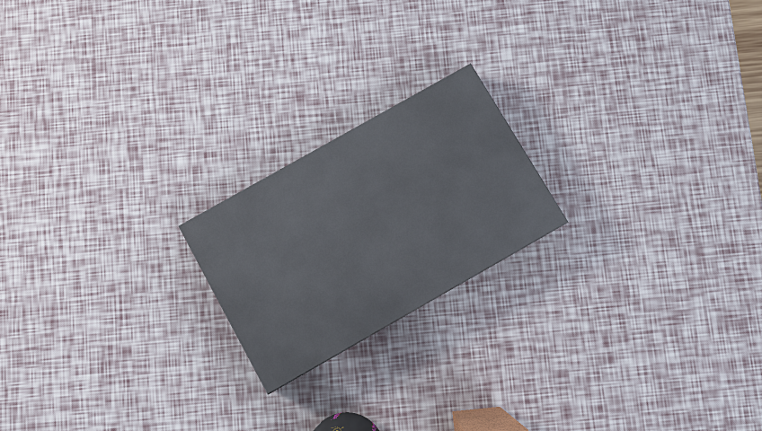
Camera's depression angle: 82 deg
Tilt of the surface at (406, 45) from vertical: 90 deg
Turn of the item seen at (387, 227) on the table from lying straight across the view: 30 deg
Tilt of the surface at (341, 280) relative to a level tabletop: 0 deg
